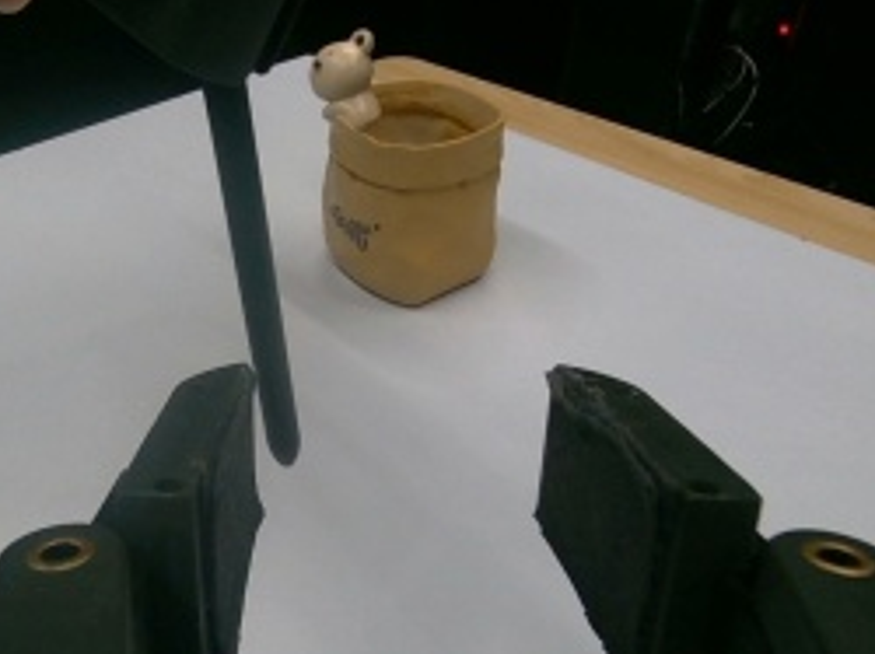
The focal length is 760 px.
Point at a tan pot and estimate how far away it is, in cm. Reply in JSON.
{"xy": [411, 166], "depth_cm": 30.0}
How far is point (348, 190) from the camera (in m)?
0.326
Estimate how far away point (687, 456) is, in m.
0.079
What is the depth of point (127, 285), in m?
0.367
